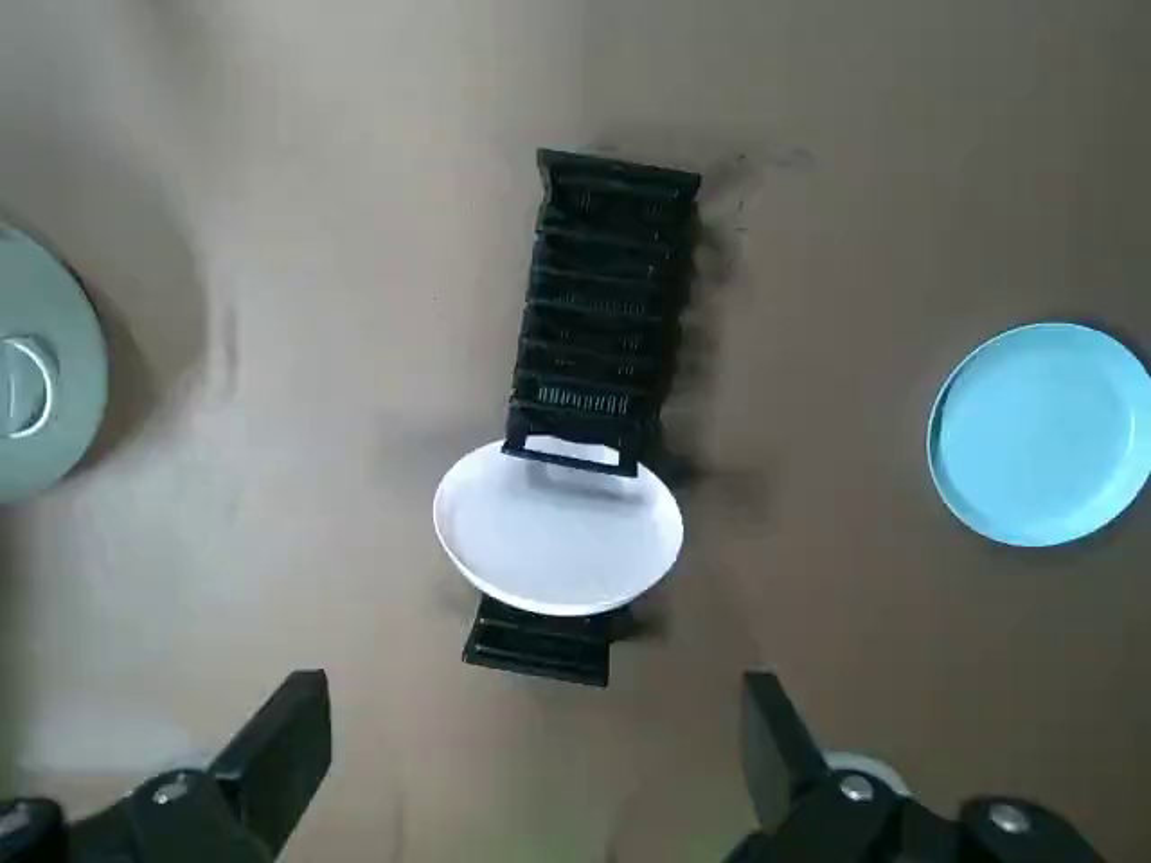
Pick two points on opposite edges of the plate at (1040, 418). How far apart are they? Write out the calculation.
Actual size ≈ 18.5 cm
Edges: (1038, 324), (1038, 545)
Apparent size = 545 - 324 = 221 px
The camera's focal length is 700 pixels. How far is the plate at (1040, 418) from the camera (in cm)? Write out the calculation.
Depth = focal length · actual size / apparent size = 700 · 18.5 / 221 = 58.6 cm
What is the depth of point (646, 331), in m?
0.543
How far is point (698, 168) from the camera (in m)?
0.559
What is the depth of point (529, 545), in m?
0.501
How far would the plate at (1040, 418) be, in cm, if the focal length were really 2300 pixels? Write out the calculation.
Depth = focal length · actual size / apparent size = 2300 · 18.5 / 221 = 192.5 cm
